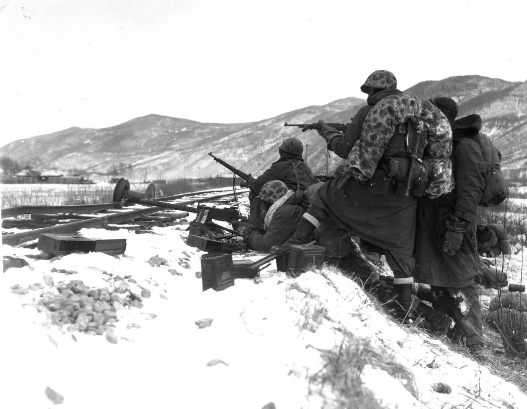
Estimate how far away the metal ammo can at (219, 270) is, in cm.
307.2
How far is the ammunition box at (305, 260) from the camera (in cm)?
357.0
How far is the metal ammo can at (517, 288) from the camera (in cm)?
608.2
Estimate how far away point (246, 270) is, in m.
3.43
